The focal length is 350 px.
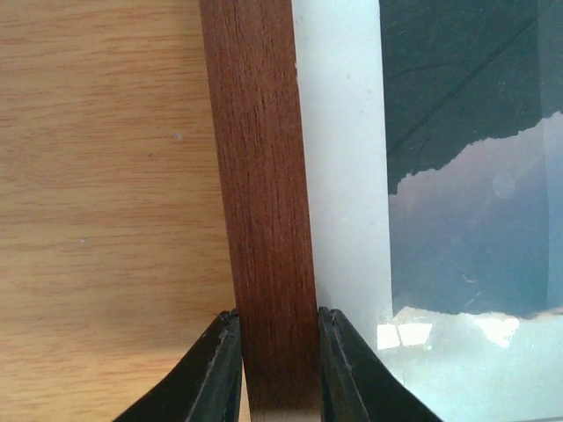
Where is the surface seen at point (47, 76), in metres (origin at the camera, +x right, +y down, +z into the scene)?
(-0.065, -0.037, 0.096)

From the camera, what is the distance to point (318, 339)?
0.09m

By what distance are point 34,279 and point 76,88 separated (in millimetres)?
59

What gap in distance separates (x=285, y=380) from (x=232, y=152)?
62 mm

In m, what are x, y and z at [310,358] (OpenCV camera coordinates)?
(0.006, 0.029, 0.067)

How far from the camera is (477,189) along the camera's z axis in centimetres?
10.4

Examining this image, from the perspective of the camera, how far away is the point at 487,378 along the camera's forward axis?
11.5cm

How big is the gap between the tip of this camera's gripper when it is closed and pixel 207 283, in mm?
27

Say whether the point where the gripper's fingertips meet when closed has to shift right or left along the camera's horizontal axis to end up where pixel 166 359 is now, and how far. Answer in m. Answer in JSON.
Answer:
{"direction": "left", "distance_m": 0.037}

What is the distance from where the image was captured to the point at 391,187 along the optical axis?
0.10 meters

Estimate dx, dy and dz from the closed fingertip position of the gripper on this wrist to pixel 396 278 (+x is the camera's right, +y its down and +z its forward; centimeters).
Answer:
(3.6, -1.2, 1.2)

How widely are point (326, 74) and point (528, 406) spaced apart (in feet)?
0.42

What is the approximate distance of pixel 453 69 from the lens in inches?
3.80

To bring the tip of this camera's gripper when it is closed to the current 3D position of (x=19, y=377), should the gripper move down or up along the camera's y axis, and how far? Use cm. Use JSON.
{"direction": "down", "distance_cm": 2.1}

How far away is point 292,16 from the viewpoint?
0.09m

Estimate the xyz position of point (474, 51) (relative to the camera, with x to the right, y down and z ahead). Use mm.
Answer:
(55, -44, 96)

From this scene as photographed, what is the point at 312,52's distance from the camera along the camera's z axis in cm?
9.6

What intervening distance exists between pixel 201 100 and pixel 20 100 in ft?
0.17

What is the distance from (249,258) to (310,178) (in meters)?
0.03

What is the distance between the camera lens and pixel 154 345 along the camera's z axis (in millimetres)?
109

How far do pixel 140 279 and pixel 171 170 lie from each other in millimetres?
35

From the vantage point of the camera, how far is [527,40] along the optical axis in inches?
3.78
